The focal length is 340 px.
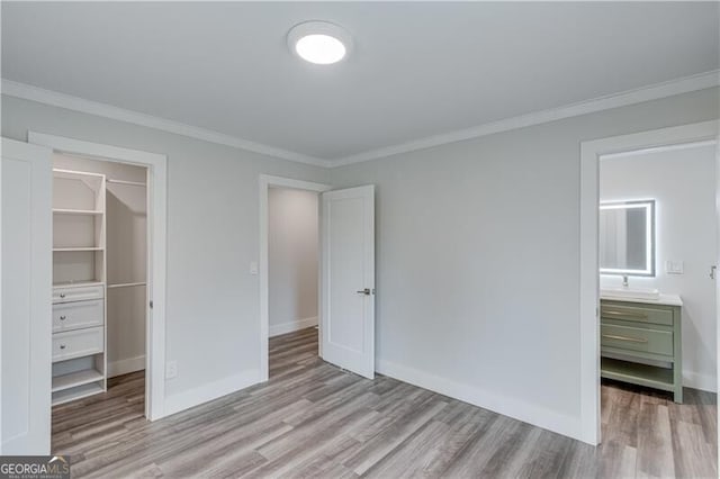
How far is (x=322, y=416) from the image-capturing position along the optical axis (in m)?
2.77

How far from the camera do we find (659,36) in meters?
1.63

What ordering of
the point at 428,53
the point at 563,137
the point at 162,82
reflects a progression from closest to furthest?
the point at 428,53 → the point at 162,82 → the point at 563,137

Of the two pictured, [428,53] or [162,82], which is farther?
[162,82]

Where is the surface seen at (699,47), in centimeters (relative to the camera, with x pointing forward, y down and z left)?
(172, -97, -171)

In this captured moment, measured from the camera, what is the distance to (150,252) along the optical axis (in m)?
2.72

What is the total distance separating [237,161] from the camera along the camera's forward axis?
10.8 feet

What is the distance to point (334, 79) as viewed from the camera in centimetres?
205

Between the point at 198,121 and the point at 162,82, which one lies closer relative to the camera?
the point at 162,82

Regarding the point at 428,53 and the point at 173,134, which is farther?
the point at 173,134

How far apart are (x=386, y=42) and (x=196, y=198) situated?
2124 mm

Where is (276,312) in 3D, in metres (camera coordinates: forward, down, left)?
(5.19, 1.10, 1.27)

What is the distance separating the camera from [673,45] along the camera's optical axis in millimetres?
1705

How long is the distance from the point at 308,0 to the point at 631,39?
1546 mm

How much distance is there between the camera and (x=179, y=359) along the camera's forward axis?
9.39ft

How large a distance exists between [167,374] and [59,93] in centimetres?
217

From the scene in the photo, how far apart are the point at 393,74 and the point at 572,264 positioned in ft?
6.01

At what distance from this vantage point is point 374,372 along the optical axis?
3.60 meters

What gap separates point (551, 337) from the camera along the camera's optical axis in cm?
257

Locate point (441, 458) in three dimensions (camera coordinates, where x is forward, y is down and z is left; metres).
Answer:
(2.24, 1.43, -0.53)

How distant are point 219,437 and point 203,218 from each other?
175 centimetres

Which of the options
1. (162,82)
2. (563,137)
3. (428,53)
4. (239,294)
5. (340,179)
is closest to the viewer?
(428,53)

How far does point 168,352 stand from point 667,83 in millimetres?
3992
